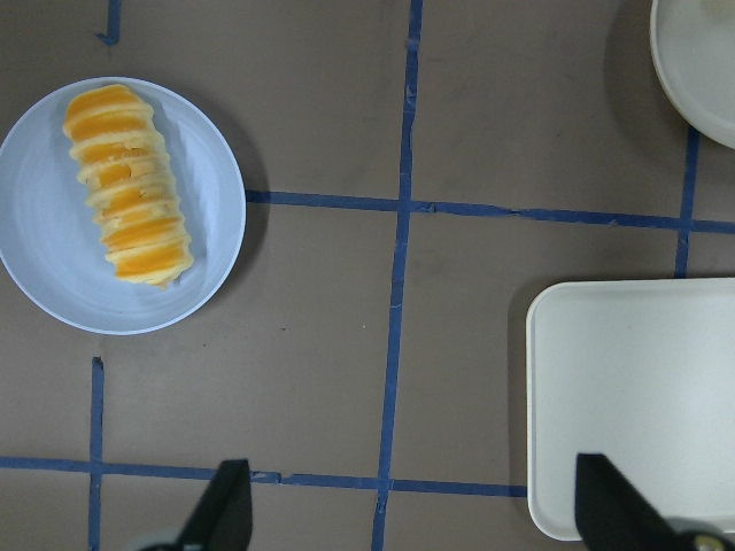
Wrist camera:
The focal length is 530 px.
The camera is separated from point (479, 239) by 17.5 inches.
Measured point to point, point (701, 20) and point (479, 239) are 9.8 inches apart.
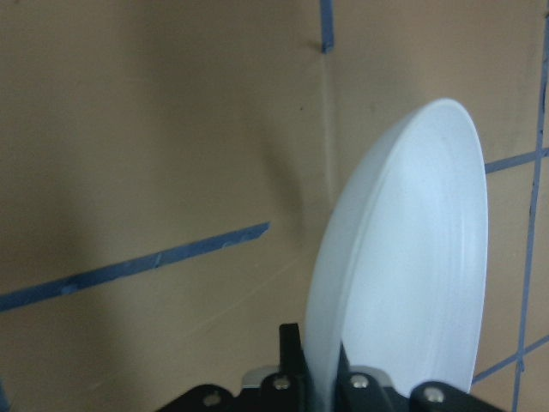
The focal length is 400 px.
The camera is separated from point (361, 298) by 7.9 inches.
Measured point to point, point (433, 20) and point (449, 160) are 6.0 inches apart.
